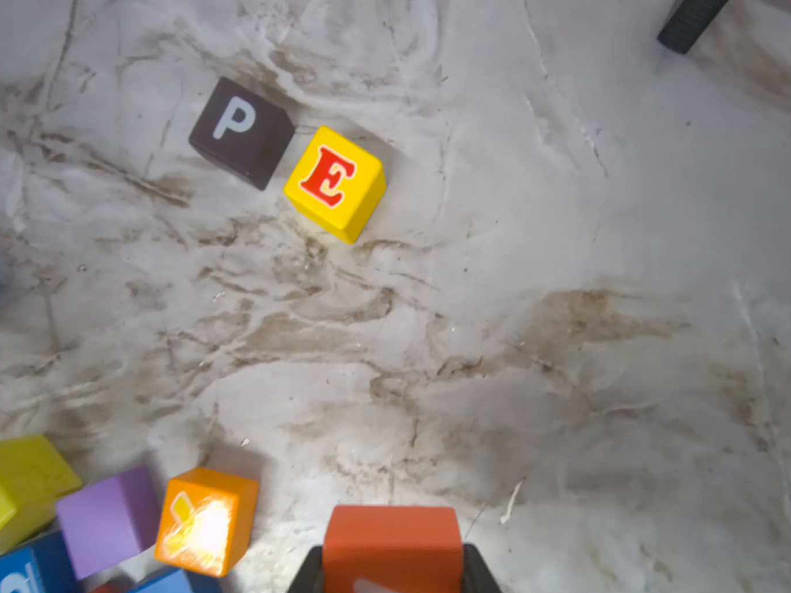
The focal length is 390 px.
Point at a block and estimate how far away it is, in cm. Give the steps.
Pixel: (391, 557)
Opposite edges: (325, 585), (461, 589)
Apparent span = √((461 − 325)² + (589 − 585)²) = 136 px
True span ≈ 2.8 cm
Depth = focal length × true span / apparent span = 390 × 2.8 / 136 = 8.0 cm
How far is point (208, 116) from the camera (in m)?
0.16
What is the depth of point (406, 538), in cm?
8.1
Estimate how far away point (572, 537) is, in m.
0.15
